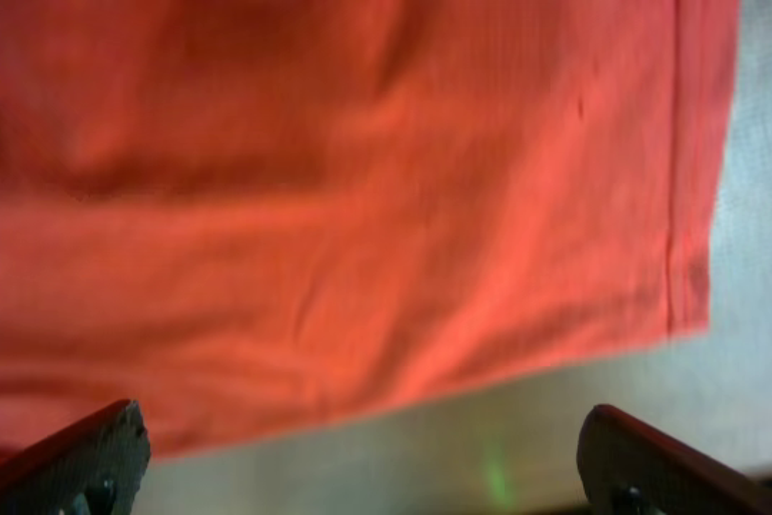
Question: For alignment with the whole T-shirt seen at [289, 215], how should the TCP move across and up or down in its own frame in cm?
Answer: 2.6 centimeters left / 1.8 centimeters up

